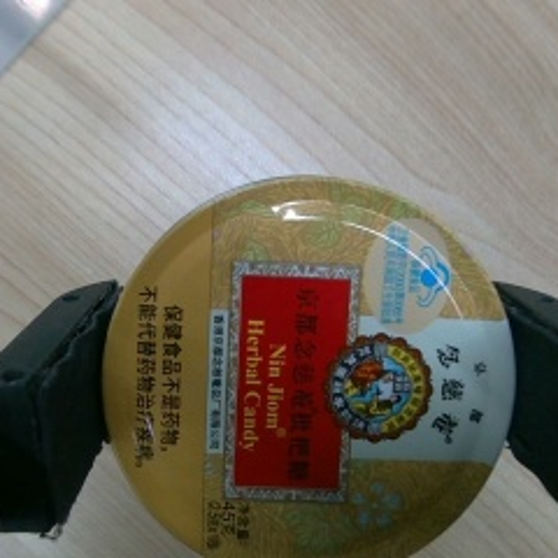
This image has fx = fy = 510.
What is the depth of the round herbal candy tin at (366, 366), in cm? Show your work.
Physical span ≈ 6.5 cm
Opposite edges: (105, 366), (512, 366)
Span in pixels = 512 - 105 = 407 px
Depth = focal length * physical span / span in pixels = 510 * 6.5 / 407 = 8.1 cm
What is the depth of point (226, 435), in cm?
8.0
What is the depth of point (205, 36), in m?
0.17
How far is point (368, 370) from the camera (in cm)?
7.9
